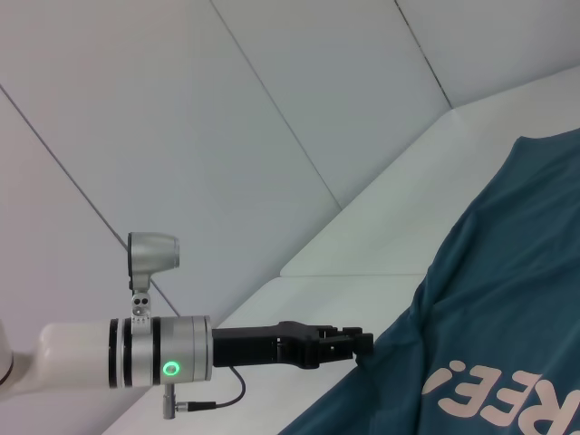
**Which is nearer to the camera, would you say: the point at (509, 194) or the point at (516, 109)?
[1] the point at (516, 109)
[2] the point at (509, 194)**
2

**checking depth order, the point at (420, 392) or the point at (137, 215) nearer the camera?
[1] the point at (137, 215)
[2] the point at (420, 392)**
2

**Tell me which of the point at (410, 141) and the point at (165, 355) is more distant from the lens.
[1] the point at (410, 141)
[2] the point at (165, 355)**
1

